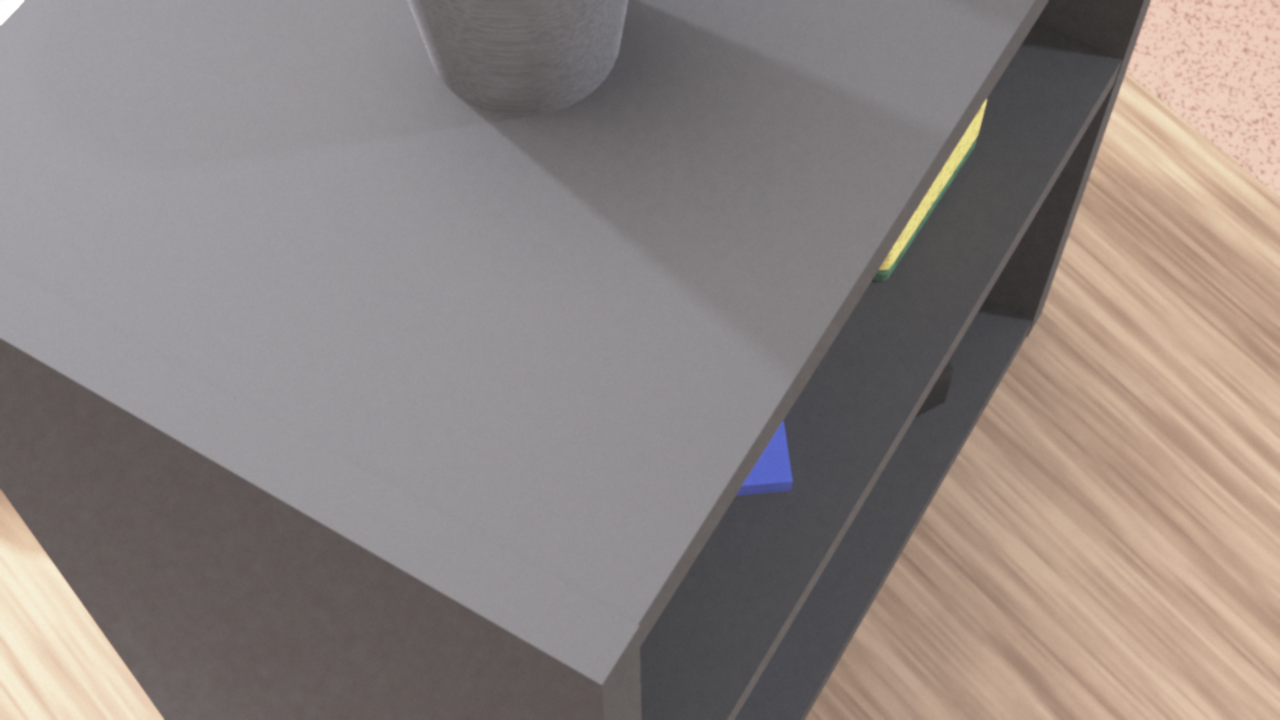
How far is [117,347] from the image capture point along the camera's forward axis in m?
0.421

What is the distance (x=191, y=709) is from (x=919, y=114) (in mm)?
372

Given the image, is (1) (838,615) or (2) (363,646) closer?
(2) (363,646)

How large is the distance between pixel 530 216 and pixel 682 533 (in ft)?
0.278

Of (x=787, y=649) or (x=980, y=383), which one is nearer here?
(x=787, y=649)

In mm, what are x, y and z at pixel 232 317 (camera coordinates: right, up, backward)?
(-90, 9, -425)

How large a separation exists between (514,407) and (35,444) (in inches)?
5.71

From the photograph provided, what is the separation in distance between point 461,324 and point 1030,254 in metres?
0.444

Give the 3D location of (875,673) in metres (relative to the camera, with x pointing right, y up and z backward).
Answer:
(0.097, -0.129, -0.793)

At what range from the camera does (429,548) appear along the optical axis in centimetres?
39.7

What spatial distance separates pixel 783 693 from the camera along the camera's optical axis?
77.4 centimetres

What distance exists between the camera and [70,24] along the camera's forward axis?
0.464 metres

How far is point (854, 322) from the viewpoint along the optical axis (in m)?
0.639

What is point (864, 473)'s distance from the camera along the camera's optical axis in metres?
0.613

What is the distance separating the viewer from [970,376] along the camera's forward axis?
0.842m

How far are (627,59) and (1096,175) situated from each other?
1.645ft

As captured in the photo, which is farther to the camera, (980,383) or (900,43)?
(980,383)

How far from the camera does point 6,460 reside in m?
0.520

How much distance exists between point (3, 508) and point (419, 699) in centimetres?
41.5

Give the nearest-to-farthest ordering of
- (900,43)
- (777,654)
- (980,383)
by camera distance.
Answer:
1. (900,43)
2. (777,654)
3. (980,383)

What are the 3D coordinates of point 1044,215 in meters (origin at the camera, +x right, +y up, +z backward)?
(0.165, 0.059, -0.789)

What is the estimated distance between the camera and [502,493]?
0.404m

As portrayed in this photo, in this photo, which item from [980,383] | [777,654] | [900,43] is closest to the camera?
[900,43]
